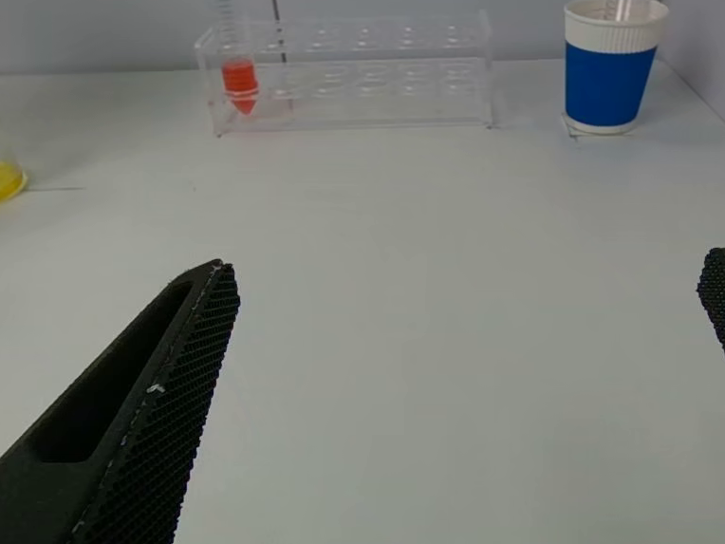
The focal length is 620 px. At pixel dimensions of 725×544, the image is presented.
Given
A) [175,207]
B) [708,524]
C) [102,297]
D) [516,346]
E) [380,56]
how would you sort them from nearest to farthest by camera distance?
[708,524], [516,346], [102,297], [175,207], [380,56]

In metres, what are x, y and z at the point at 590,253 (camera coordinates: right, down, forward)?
(0.137, -0.011, 0.360)

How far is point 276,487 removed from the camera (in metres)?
0.250

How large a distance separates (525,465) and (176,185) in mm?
337

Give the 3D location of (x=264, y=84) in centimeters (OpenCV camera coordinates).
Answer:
(-8.2, -16.0, 54.5)

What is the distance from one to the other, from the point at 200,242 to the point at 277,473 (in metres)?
0.194

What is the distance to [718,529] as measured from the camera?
21.4cm

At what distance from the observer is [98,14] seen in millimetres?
682

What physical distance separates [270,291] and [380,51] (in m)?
0.411

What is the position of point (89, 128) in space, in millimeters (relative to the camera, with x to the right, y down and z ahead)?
(-240, -126, 577)

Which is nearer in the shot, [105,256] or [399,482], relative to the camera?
[399,482]

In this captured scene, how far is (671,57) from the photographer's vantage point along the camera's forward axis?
1.977 feet

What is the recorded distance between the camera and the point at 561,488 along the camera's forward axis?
9.28 inches

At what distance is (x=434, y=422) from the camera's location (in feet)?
0.884

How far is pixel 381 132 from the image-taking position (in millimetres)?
524

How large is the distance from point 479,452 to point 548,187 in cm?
23.7

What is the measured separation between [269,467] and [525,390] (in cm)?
11.8

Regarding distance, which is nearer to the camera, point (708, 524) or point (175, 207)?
point (708, 524)

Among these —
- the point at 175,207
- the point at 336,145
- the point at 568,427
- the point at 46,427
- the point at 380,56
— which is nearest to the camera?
the point at 46,427

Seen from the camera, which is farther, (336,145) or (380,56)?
(380,56)

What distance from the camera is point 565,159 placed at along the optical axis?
1.518 feet

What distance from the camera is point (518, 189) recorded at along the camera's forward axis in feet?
1.412

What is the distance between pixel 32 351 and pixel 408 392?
19.8 cm
